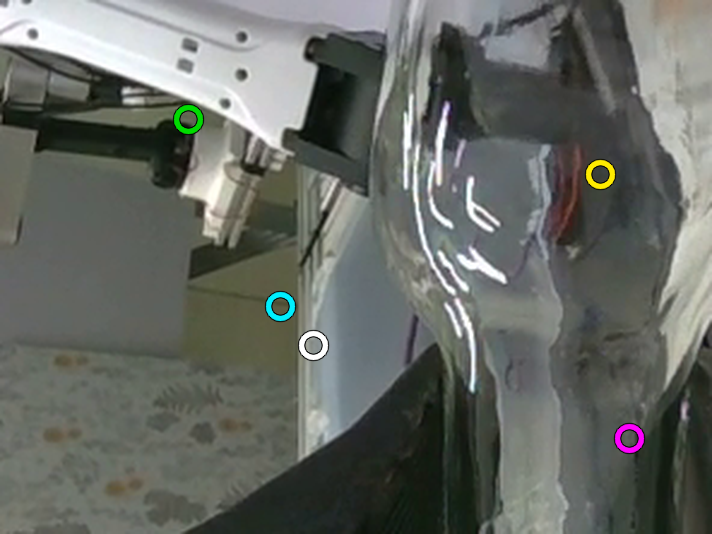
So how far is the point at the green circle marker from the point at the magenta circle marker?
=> 1477 mm
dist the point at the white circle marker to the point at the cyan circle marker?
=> 1755 mm
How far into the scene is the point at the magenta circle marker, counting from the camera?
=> 113 mm
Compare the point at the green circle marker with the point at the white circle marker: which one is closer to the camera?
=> the point at the white circle marker
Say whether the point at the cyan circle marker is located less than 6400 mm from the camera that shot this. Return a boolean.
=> true
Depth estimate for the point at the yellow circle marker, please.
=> 114 mm
